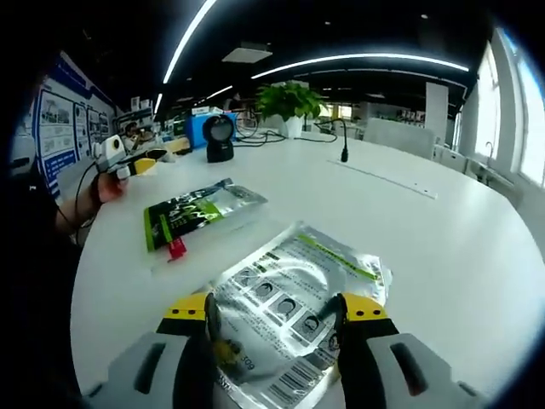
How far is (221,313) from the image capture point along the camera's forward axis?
0.356 ft

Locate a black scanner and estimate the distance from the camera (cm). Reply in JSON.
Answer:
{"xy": [220, 136], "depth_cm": 45.3}

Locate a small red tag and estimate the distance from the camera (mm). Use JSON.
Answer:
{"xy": [176, 249], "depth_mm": 152}

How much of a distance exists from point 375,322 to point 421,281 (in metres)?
0.106

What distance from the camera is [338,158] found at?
49.9cm

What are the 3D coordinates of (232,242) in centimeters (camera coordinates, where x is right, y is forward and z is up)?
(-5.4, 18.5, -3.4)

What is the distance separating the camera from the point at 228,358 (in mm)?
77

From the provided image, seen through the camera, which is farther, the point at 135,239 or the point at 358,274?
the point at 135,239

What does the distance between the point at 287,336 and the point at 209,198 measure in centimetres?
20.4

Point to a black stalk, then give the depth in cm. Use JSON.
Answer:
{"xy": [345, 150], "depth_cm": 43.6}

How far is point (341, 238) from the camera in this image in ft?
0.626

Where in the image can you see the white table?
[443, 247]

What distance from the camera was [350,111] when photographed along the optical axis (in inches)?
186.93

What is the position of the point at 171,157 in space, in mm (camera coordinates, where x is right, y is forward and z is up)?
(-389, 523, 185)

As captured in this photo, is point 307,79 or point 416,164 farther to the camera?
point 307,79

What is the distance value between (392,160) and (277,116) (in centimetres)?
63.7

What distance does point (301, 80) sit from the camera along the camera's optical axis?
4474 mm

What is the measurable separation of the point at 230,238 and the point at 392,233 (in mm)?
193

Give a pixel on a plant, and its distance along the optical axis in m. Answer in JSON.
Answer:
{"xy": [289, 100], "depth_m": 0.764}

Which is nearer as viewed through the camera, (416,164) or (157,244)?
(157,244)

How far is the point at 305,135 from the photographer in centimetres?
93.5

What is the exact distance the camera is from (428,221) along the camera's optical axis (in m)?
0.210

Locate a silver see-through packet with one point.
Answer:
(298, 294)
